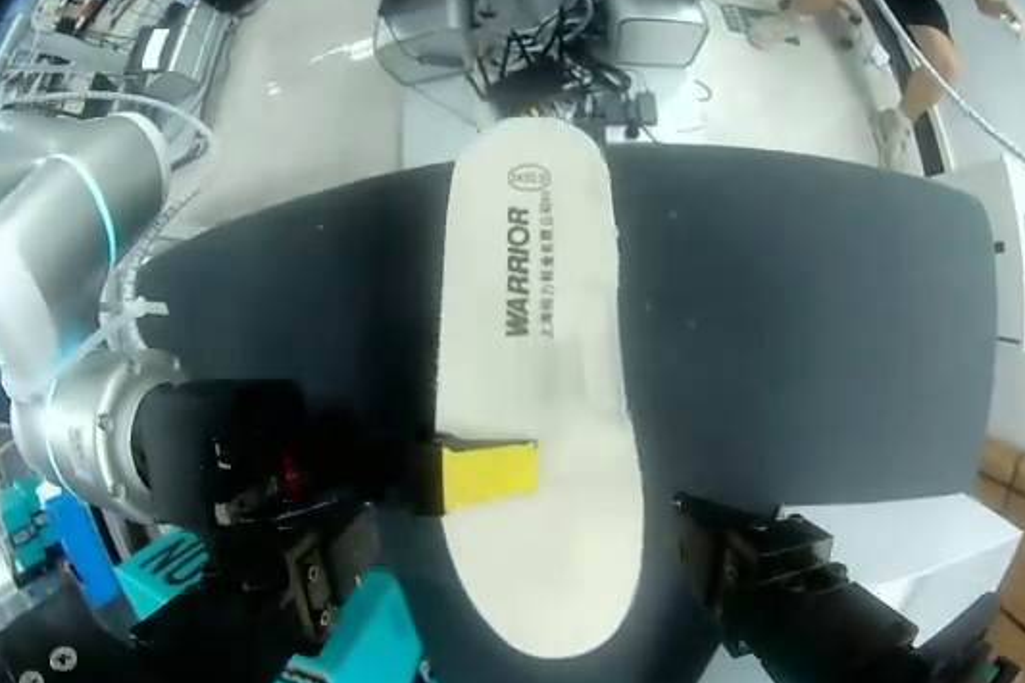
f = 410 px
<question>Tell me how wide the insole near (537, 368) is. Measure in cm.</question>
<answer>about 7.1 centimeters</answer>
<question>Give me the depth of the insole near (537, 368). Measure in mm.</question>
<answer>about 154 millimeters</answer>
